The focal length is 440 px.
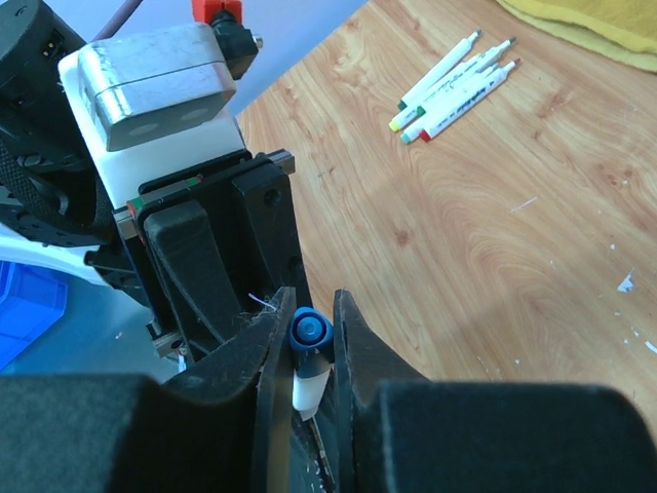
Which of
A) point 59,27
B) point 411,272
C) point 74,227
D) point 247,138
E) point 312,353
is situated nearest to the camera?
point 312,353

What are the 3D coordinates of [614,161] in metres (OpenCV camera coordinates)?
(0.205, -0.061, 0.311)

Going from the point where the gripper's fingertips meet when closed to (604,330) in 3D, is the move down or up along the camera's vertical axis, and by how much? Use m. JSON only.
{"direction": "down", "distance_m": 0.034}

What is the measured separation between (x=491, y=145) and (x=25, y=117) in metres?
0.327

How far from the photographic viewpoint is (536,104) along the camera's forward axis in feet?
1.191

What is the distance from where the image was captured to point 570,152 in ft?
1.088

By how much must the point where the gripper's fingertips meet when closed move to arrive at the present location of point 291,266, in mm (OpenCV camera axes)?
(-12, -10, 44)

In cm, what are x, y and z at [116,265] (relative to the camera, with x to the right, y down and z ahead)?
(-16.7, 1.5, 34.8)

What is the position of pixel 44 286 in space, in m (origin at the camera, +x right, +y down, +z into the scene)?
(-0.417, 0.058, 0.650)

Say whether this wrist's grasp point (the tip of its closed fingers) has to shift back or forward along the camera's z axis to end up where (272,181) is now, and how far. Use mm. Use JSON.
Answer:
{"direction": "forward", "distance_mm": 31}

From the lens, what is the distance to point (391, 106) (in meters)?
0.455

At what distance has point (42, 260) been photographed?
1.187 ft

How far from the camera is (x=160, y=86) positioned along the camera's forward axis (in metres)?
0.132

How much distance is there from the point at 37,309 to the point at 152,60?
63.6 cm

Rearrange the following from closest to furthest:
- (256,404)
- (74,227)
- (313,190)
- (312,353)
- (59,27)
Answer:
(256,404)
(312,353)
(59,27)
(74,227)
(313,190)

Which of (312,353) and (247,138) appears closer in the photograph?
(312,353)

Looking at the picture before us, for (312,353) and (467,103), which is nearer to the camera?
(312,353)

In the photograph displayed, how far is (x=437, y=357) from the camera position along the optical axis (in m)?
0.329

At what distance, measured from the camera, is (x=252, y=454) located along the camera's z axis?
2.57 inches

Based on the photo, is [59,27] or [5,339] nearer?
[59,27]

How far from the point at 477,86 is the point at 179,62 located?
1.081 feet

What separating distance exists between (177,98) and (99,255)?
0.253 metres

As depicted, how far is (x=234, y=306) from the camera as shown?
0.594 ft

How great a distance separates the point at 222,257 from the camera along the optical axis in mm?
190

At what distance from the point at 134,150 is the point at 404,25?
0.416 metres

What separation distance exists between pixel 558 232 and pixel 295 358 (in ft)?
0.868

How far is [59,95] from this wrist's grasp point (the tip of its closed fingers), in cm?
14.9
